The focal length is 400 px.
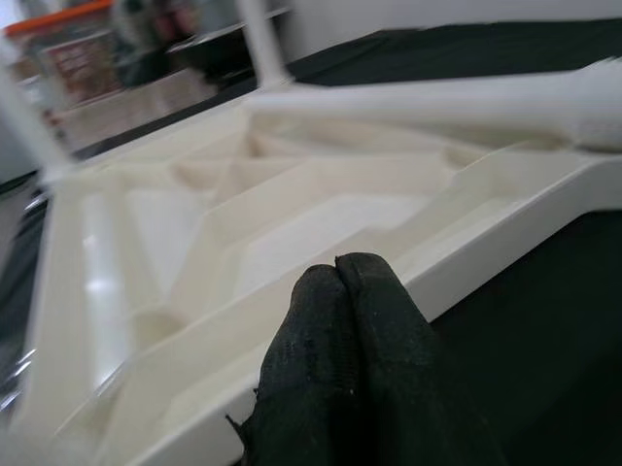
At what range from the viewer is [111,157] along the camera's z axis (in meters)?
0.506

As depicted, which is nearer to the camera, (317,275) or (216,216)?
(317,275)

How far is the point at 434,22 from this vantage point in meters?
0.815

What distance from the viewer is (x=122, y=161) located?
1.615ft

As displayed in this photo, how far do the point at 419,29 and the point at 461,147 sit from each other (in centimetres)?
66.8

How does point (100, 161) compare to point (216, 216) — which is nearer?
point (216, 216)

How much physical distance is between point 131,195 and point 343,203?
24.5cm

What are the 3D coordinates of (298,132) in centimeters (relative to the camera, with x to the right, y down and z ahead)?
(-1.6, -11.0, 43.5)

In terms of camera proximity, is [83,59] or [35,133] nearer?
[35,133]

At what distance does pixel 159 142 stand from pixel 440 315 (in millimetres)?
443

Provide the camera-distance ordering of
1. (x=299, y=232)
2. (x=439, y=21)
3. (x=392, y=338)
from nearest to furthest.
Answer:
(x=392, y=338)
(x=299, y=232)
(x=439, y=21)

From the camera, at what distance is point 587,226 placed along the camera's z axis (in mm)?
224

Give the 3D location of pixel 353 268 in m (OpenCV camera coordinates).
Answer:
(0.009, 0.008, 0.086)

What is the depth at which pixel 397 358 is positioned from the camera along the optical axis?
6.1 centimetres

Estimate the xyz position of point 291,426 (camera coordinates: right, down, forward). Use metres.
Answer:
(-0.003, 0.029, 0.059)

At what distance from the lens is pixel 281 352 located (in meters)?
0.065

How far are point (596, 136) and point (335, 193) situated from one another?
0.169 metres

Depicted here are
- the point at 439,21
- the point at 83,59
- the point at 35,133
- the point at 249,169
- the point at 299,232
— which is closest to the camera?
the point at 299,232

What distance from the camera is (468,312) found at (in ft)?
0.653

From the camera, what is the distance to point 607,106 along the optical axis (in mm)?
205

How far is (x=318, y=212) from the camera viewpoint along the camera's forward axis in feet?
0.973

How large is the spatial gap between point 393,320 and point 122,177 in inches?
18.25

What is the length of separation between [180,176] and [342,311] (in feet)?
1.182
